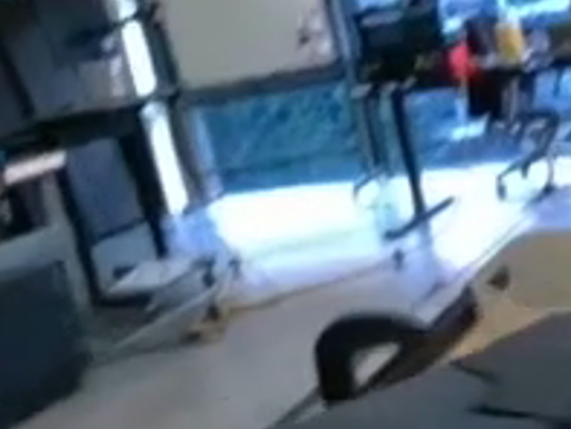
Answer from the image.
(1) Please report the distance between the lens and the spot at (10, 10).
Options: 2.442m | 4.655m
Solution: 4.655m
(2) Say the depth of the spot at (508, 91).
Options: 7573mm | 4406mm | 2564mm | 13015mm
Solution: 4406mm
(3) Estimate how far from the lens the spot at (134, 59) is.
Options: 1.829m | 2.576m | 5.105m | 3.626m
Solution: 5.105m
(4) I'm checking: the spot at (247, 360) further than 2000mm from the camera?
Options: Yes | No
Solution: Yes
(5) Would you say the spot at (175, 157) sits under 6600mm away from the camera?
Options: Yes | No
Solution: Yes
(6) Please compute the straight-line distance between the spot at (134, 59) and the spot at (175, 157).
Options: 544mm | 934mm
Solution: 544mm
